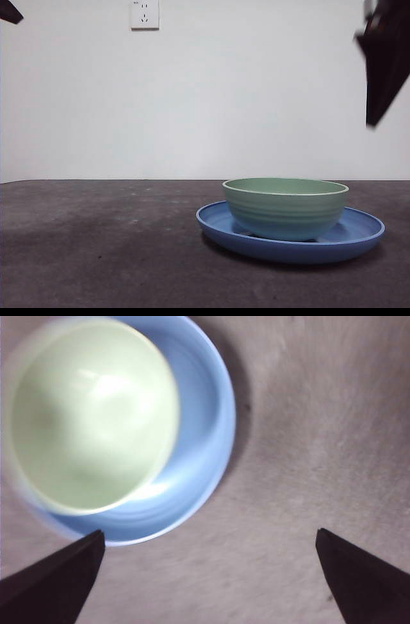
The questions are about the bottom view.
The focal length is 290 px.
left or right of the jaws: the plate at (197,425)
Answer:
Left.
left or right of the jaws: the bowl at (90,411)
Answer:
Left.
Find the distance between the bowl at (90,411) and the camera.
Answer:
261 mm.
